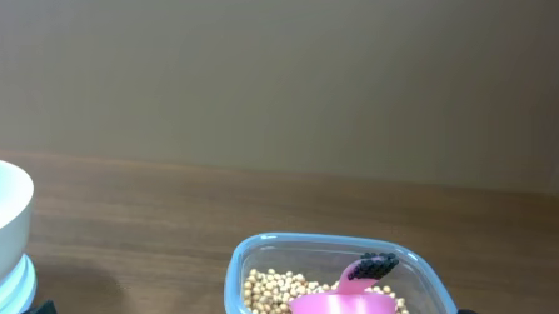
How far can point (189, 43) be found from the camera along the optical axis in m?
0.562

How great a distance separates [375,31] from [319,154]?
0.193 metres

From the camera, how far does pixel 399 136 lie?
0.635 m

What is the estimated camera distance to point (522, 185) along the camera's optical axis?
2.235 ft

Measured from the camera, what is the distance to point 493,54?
1.958 feet

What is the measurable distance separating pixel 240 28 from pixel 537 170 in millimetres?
519

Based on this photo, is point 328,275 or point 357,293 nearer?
point 357,293

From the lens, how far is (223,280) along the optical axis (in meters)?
0.385

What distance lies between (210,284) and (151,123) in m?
0.309

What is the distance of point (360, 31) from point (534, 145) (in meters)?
0.335

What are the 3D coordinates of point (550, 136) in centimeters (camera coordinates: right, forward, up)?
(41.8, 65.1, 3.0)

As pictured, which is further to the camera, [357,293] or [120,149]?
[120,149]

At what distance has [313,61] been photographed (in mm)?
584

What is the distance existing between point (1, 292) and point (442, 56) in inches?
23.08

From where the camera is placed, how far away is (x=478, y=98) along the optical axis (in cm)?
61.9

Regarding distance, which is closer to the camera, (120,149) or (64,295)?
(64,295)

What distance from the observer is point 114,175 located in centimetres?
56.4

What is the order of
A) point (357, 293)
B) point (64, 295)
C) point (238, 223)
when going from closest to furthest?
point (357, 293) < point (64, 295) < point (238, 223)

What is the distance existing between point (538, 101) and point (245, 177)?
0.450m

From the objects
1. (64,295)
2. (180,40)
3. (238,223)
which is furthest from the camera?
(180,40)

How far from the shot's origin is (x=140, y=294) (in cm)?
35.3

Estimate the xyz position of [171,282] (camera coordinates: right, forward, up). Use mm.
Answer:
(-102, 373, -119)

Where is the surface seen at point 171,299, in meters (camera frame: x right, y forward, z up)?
(-0.097, 0.352, -0.128)
